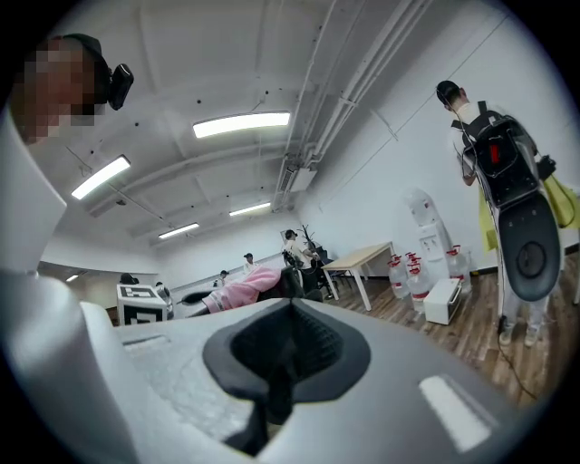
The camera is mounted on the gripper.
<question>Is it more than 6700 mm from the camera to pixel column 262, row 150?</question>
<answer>no</answer>
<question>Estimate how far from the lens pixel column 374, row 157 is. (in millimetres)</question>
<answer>1938 mm</answer>
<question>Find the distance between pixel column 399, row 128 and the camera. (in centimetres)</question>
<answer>136 cm</answer>
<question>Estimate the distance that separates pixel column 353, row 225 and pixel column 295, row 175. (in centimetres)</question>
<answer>184 cm</answer>
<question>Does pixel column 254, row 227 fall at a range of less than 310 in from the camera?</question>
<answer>yes</answer>
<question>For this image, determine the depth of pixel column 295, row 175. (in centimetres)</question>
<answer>326 cm</answer>
